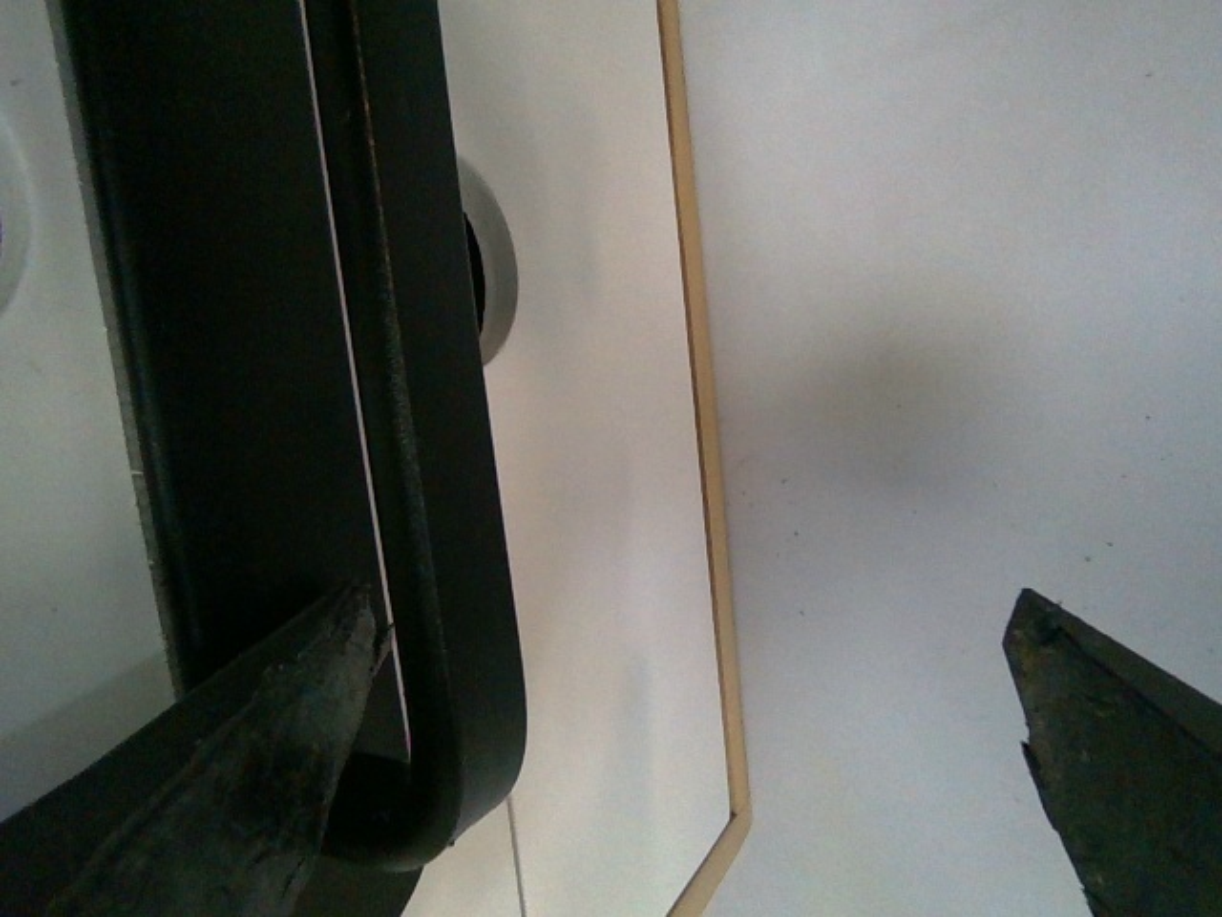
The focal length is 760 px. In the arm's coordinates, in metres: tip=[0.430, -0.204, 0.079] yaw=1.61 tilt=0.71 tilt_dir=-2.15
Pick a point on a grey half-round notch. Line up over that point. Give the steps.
Grey half-round notch: at (489, 256)
Going straight down, the gripper lands at: (913, 490)
Error right in the image: about -0.052 m
Error up in the image: about 0.050 m
Image right, in the arm's axes = (cos(yaw), sin(yaw)) = (cos(1.61), sin(1.61)) = (-0.039, 0.999)
Image up, in the arm's axes = (-sin(yaw), cos(yaw)) = (-0.999, -0.039)
Move = error right * image right + error up * image up = -0.052 * (-0.039, 0.999) + 0.050 * (-0.999, -0.039) = (-0.048, -0.054) m
New position = tip + move = (0.430, -0.204) + (-0.048, -0.054) = (0.382, -0.258) m
Length of the move = sqrt((-0.048)^2 + (-0.054)^2) = 0.072 m
Lined up already (within 0.02 m)? 0.072 >= 0.02, so no
